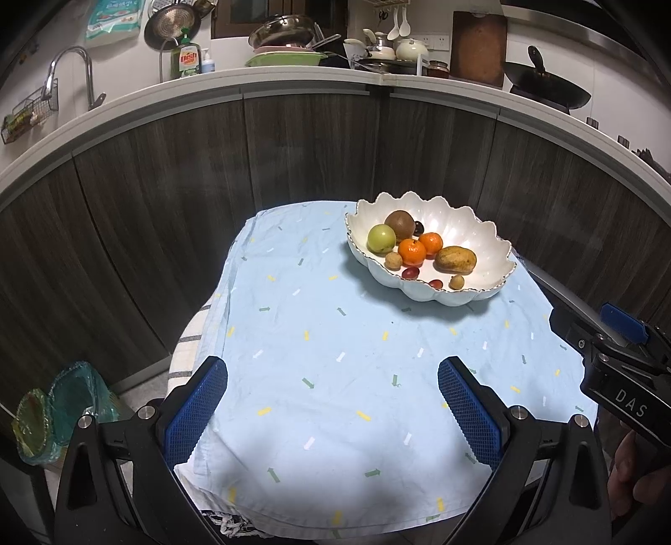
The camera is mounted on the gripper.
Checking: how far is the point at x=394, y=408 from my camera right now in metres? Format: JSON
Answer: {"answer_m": 0.237}
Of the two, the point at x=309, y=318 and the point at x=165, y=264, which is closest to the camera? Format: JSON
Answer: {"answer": "point at x=309, y=318"}
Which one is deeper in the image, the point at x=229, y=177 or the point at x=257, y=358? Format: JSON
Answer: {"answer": "point at x=229, y=177"}
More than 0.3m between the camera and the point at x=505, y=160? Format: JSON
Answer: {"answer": true}
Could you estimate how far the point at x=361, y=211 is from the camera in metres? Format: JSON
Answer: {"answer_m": 0.434}
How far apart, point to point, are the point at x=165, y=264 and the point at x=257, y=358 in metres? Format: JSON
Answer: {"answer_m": 0.433}
